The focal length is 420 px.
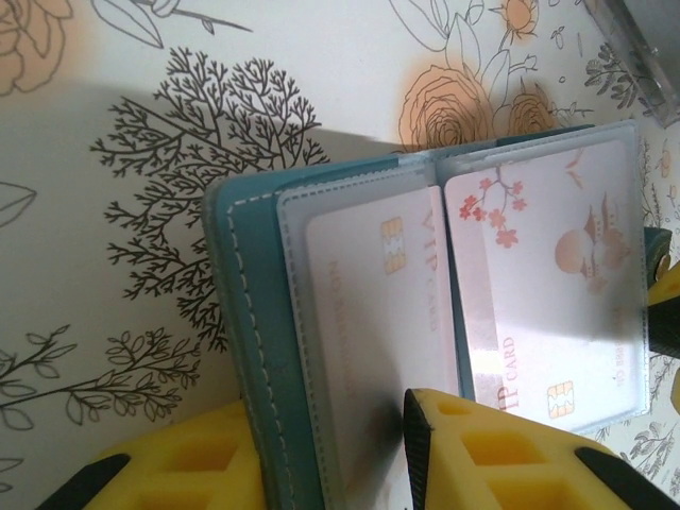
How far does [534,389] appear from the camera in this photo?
0.397 feet

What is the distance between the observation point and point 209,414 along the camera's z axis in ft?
0.249

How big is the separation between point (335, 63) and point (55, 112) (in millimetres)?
58

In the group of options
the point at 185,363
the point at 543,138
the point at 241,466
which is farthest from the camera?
the point at 543,138

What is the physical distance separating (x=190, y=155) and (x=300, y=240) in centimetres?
3.1

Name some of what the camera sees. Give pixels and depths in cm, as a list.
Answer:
- table [107,159]: 7.2 cm
- card holder [247,320]: 6.2 cm

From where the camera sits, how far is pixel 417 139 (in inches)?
4.45

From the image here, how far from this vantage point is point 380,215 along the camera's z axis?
84mm

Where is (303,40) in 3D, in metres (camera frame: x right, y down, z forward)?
(-0.009, -0.048, 0.092)

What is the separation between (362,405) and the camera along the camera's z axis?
8.1cm

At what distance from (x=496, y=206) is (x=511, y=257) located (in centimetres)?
1.5

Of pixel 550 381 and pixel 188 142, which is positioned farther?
pixel 550 381

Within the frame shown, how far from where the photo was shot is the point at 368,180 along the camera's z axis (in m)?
0.081

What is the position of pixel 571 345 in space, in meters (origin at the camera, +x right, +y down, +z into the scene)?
(0.067, 0.027, 0.121)

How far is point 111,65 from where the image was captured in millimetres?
72

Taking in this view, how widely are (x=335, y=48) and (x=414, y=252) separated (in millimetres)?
51

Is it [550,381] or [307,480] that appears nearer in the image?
[307,480]

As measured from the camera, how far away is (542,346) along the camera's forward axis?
0.119 metres
